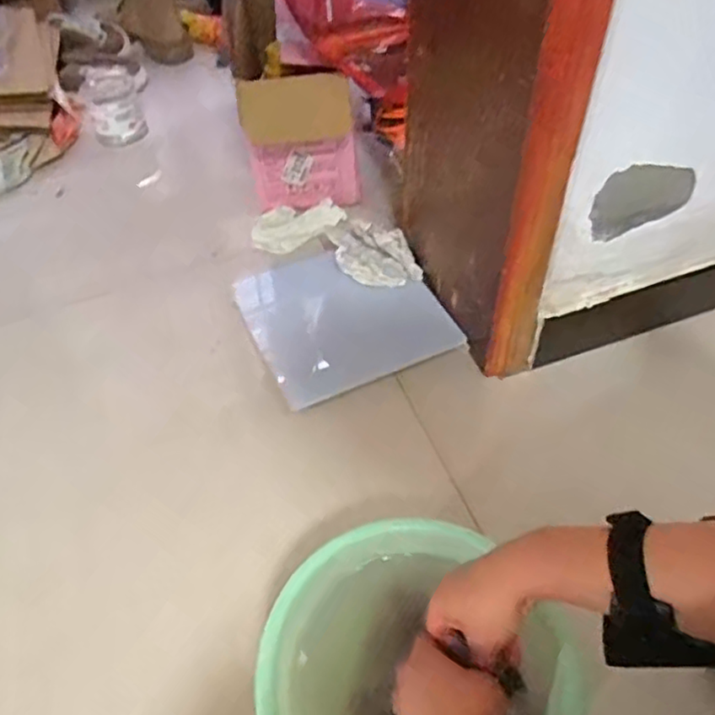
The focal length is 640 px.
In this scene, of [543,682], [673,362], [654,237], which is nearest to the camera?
[543,682]

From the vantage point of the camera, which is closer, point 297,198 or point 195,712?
point 195,712

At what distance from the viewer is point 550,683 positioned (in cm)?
52.2

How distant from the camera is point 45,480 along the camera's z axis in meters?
0.78

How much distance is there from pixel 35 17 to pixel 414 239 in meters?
0.91

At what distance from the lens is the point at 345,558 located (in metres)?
0.58

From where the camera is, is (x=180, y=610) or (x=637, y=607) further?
(x=180, y=610)

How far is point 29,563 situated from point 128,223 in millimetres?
725

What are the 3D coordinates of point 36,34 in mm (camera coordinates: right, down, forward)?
(-617, -621, 1231)

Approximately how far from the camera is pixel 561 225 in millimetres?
688

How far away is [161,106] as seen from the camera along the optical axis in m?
1.50

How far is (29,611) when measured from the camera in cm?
68.8

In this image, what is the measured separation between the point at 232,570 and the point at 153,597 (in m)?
0.09

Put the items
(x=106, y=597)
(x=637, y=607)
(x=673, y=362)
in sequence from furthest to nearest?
(x=673, y=362) → (x=106, y=597) → (x=637, y=607)

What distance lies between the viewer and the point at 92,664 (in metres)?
0.65

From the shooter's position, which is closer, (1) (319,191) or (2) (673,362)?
(2) (673,362)

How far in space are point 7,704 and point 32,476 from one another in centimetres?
25.3

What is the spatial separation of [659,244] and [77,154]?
3.289 ft

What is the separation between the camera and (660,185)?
690 mm

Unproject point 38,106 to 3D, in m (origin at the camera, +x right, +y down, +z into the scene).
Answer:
(-0.577, -0.453, 1.157)

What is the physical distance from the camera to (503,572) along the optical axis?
45.6 cm

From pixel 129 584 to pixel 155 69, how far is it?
1188 mm

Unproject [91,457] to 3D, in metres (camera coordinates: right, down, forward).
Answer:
(-0.325, 0.122, 0.783)
